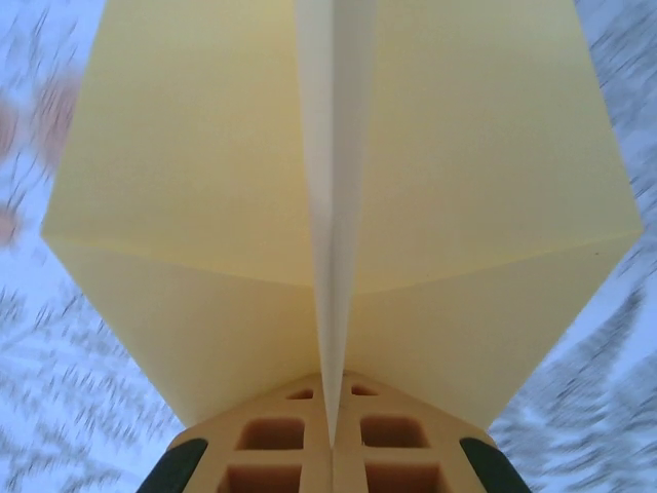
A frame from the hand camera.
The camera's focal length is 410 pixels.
The distance between the lens and the spot at (355, 121) is 8.7 centimetres.
In camera coordinates, the spot at (23, 291) has a depth of 16.3 centimetres.
From where the picture was taken, the spot at (296, 36) is about 9.1 centimetres away.
Out of the spot at (14, 362) and the spot at (309, 83), closest to the camera is the spot at (309, 83).
In this image, the depth of the spot at (44, 333) is roughly 16.4 centimetres.
Judging by eye, the spot at (438, 467) is 5.8 centimetres from the camera.
